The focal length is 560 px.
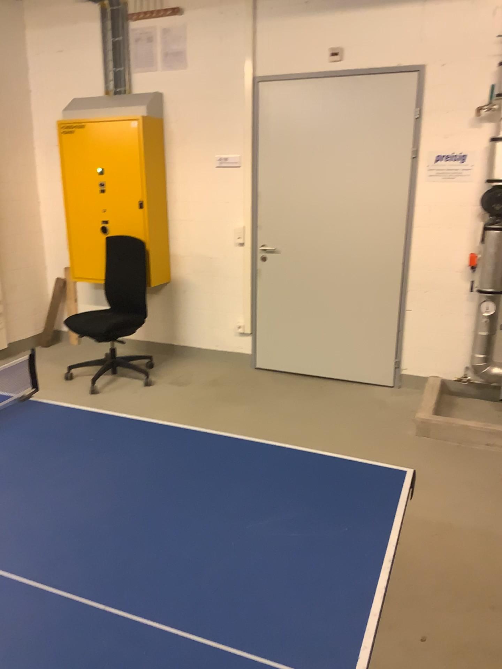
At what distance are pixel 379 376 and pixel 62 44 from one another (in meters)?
3.79

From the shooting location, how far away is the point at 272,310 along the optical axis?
4.44m

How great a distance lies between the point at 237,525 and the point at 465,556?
4.87ft

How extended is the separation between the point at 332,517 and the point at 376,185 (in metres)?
3.07

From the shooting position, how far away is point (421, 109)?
3.69m

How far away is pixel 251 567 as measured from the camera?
1.14 metres

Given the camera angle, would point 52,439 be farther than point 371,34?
No

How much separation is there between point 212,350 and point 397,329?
1.60m

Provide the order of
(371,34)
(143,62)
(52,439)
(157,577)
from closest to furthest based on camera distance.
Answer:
(157,577) < (52,439) < (371,34) < (143,62)

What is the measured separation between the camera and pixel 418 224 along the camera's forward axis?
3.89 metres

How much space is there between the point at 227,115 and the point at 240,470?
3.36 meters

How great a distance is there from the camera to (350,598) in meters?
1.05

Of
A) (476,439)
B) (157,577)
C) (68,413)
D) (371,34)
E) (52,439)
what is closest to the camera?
(157,577)

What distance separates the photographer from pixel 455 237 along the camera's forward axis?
381 centimetres

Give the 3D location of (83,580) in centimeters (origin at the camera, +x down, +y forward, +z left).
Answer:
(50, 110, 33)

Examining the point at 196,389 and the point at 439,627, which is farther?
the point at 196,389

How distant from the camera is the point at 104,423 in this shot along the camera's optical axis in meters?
1.80

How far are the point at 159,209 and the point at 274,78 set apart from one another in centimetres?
136

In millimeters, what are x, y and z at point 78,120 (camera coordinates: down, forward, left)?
(-1636, 4387, 1355)

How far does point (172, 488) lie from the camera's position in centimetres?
143

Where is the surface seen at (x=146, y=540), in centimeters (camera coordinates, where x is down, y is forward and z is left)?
(47, 123, 23)

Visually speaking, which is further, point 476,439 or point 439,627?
point 476,439

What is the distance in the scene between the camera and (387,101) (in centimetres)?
377
